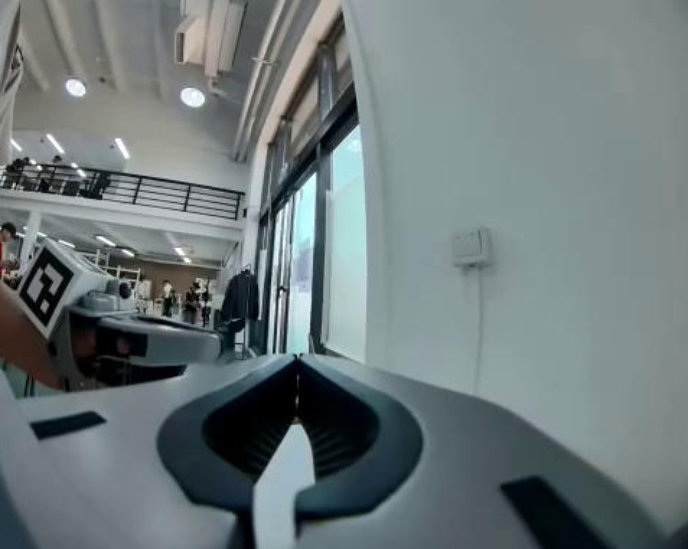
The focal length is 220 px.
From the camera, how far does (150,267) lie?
438.9 centimetres

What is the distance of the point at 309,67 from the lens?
253.9 cm

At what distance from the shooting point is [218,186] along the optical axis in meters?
4.502

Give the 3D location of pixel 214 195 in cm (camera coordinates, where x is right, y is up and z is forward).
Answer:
(-314.0, 192.4, 449.6)

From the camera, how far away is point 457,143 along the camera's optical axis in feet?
1.695

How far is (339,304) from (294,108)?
3.874 meters

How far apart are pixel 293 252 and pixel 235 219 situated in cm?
305.4

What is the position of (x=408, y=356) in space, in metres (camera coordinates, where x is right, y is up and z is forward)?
(0.192, -0.240, 0.630)

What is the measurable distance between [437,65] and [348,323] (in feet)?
4.782

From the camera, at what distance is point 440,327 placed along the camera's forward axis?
56.0cm

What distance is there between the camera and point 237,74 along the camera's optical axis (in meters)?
2.902

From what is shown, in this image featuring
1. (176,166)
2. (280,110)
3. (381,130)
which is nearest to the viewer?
(381,130)

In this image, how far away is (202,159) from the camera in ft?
13.910

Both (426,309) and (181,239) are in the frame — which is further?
(181,239)

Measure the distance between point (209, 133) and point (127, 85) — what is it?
7.945ft

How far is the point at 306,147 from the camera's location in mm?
2084

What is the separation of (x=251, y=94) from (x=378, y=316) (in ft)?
15.308

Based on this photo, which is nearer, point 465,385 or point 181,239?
point 465,385

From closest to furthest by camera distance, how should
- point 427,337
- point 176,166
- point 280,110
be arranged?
point 427,337
point 280,110
point 176,166

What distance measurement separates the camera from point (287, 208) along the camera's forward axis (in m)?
2.755

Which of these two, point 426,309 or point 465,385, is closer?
point 465,385

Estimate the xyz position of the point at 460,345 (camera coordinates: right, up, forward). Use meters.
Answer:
(0.284, -0.172, 0.507)

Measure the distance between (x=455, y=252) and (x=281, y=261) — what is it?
8.008 feet
